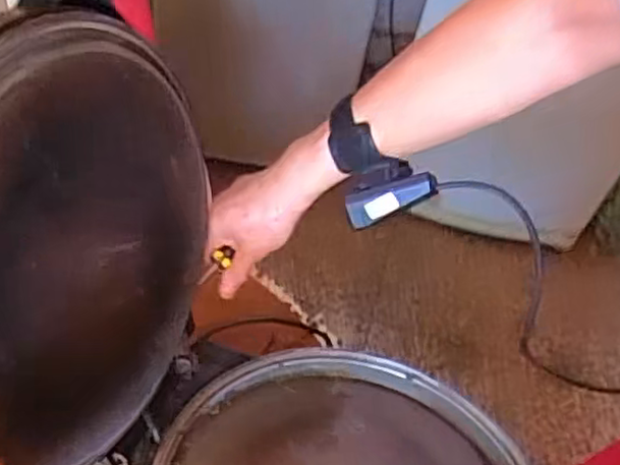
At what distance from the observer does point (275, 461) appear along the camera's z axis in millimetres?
608

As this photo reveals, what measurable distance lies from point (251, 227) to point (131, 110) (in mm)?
172

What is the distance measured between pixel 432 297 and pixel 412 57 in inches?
51.05

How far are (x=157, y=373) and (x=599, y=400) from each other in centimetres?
132.9

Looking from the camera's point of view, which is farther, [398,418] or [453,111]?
[398,418]

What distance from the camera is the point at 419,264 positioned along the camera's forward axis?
1.799 m

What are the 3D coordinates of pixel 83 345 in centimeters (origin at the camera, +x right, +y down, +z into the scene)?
(-16.6, 8.2, 46.9)

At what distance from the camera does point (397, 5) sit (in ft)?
7.104

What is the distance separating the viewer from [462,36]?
0.493m

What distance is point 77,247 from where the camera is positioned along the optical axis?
1.437ft

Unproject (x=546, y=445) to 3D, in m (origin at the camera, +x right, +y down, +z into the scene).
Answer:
(0.503, 0.473, 1.564)

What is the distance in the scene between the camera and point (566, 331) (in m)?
1.802

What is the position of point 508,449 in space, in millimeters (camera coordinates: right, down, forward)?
(171, 195, 627)

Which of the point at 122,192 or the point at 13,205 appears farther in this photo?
the point at 122,192

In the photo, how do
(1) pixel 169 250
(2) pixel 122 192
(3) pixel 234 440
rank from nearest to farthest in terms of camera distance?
(2) pixel 122 192, (1) pixel 169 250, (3) pixel 234 440

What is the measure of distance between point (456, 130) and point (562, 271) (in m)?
1.456

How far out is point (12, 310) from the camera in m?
0.393

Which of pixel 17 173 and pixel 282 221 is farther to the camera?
pixel 282 221

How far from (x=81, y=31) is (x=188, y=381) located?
344mm

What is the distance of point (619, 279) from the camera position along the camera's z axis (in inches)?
74.66

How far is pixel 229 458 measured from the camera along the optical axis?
59.9cm

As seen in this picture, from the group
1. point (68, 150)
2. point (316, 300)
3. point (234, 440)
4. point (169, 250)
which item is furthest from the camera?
point (316, 300)

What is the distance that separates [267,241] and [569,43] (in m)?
0.273
